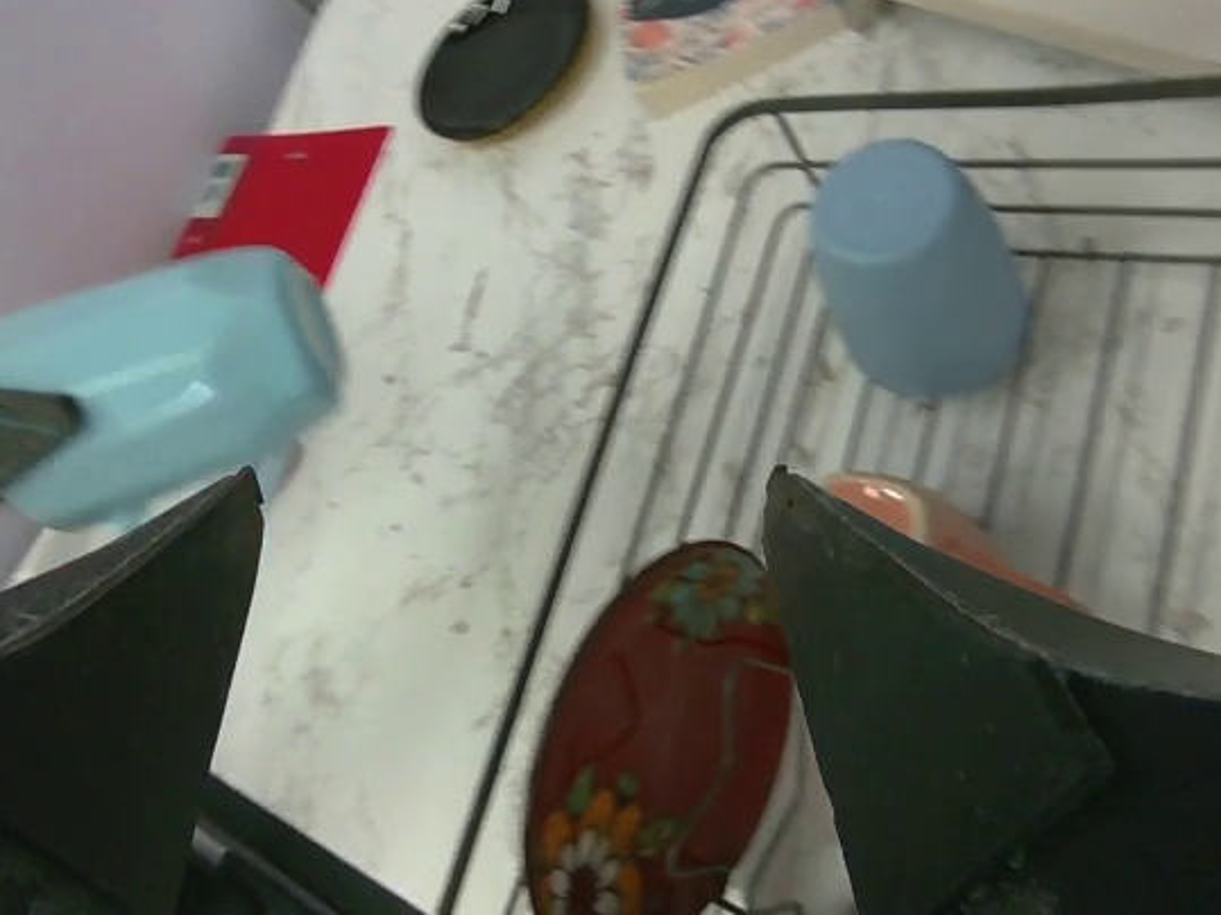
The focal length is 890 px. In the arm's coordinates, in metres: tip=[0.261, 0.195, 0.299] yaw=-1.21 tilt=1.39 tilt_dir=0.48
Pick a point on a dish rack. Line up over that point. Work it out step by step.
Dish rack: at (1102, 460)
Going straight down, the gripper lands at: (899, 696)
Gap right in the picture: about 0.096 m
Gap up in the picture: about 0.082 m
Picture right, in the arm's axes = (cos(yaw), sin(yaw)) = (cos(-1.21), sin(-1.21)) = (0.353, -0.936)
Picture up, in the arm's axes = (-sin(yaw), cos(yaw)) = (0.936, 0.353)
Move = gap right * picture right + gap up * picture up = 0.096 * (0.353, -0.936) + 0.082 * (0.936, 0.353) = (0.111, -0.061) m
Goal = tip + move = (0.261, 0.195) + (0.111, -0.061) = (0.372, 0.134) m
Distance to move = sqrt(0.111^2 + (-0.061)^2) = 0.127 m
Lined up already (within 0.02 m)? 0.127 >= 0.02, so no
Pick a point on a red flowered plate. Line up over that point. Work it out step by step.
Red flowered plate: at (658, 757)
Going straight down, the gripper lands at: (899, 696)
Gap right in the picture: about -0.077 m
Gap up in the picture: about -0.025 m
Picture right, in the arm's axes = (cos(yaw), sin(yaw)) = (cos(-1.21), sin(-1.21)) = (0.353, -0.936)
Picture up, in the arm's axes = (-sin(yaw), cos(yaw)) = (0.936, 0.353)
Move = gap right * picture right + gap up * picture up = -0.077 * (0.353, -0.936) + (-0.025) * (0.936, 0.353) = (-0.051, 0.063) m
Goal = tip + move = (0.261, 0.195) + (-0.051, 0.063) = (0.210, 0.258) m
Distance to move = sqrt((-0.051)^2 + 0.063^2) = 0.081 m
Lined up already (within 0.02 m)? 0.081 >= 0.02, so no
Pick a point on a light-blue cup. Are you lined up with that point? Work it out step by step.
Light-blue cup: at (920, 279)
Going straight down, the gripper lands at: (899, 696)
Gap right in the picture: about 0.056 m
Gap up in the picture: about 0.122 m
Picture right, in the arm's axes = (cos(yaw), sin(yaw)) = (cos(-1.21), sin(-1.21)) = (0.353, -0.936)
Picture up, in the arm's axes = (-sin(yaw), cos(yaw)) = (0.936, 0.353)
Move = gap right * picture right + gap up * picture up = 0.056 * (0.353, -0.936) + 0.122 * (0.936, 0.353) = (0.134, -0.009) m
Goal = tip + move = (0.261, 0.195) + (0.134, -0.009) = (0.395, 0.186) m
Distance to move = sqrt(0.134^2 + (-0.009)^2) = 0.134 m
Lined up (within 0.02 m)? 0.134 >= 0.02, so no
